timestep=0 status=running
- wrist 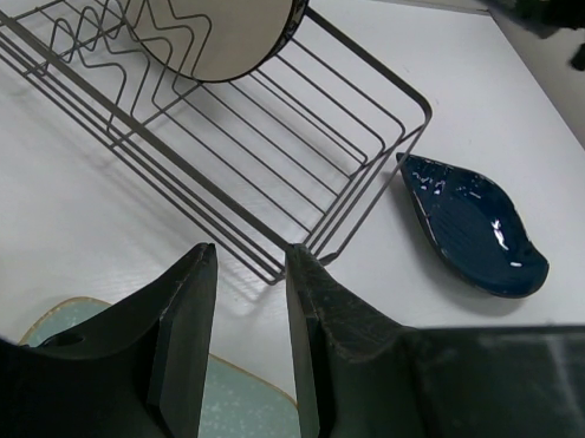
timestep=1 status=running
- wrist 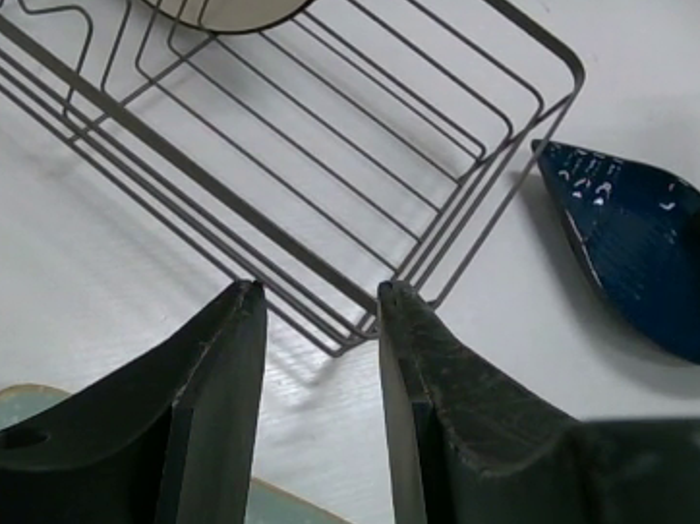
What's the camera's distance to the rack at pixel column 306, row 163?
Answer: about 48.1 centimeters
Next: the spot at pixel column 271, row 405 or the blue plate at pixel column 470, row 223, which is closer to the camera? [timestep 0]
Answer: the spot at pixel column 271, row 405
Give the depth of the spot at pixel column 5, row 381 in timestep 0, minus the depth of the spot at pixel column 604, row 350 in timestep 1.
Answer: -46.5 centimeters
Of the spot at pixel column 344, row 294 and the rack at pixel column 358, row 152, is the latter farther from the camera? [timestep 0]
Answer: yes
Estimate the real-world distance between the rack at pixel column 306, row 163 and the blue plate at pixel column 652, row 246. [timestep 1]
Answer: about 24.8 centimeters
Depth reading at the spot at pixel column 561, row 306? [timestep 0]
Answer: about 56.3 centimeters
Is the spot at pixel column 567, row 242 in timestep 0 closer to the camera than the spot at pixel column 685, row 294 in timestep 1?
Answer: no
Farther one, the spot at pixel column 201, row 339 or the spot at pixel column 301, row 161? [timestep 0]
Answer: the spot at pixel column 301, row 161
